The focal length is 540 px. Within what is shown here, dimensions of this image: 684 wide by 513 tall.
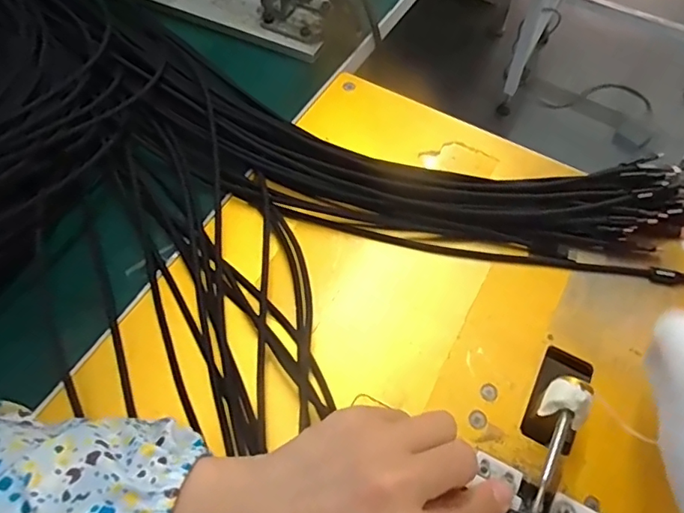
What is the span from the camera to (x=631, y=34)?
142.9 centimetres

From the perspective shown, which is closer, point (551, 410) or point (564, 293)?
point (551, 410)

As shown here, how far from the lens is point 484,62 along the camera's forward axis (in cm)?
160.9

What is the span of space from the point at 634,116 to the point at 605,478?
1.549 meters

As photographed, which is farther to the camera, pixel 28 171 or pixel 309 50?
pixel 309 50

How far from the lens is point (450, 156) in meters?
0.408

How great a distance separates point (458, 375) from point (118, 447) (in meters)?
0.181

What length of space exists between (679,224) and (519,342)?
0.159m

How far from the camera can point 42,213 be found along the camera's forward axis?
34.4 centimetres

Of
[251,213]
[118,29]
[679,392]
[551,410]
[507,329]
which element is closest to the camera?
[679,392]

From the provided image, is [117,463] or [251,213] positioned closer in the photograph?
[117,463]

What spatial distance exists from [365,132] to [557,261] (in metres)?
0.176

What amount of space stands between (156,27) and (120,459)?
0.370m

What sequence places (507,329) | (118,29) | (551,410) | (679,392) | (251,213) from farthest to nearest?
(118,29)
(251,213)
(507,329)
(551,410)
(679,392)

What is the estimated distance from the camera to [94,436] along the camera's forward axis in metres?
0.247

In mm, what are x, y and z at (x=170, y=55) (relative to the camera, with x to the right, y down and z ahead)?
(-132, -159, 434)

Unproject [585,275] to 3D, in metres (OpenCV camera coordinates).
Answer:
(0.170, 0.013, 0.357)

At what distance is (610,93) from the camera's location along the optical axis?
1533 millimetres

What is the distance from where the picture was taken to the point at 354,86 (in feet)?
1.459

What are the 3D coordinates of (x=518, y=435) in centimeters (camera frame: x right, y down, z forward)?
(10.2, 10.1, 30.2)

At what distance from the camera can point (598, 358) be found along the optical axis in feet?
1.068

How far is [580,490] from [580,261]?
147 millimetres

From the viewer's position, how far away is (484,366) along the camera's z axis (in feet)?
1.062
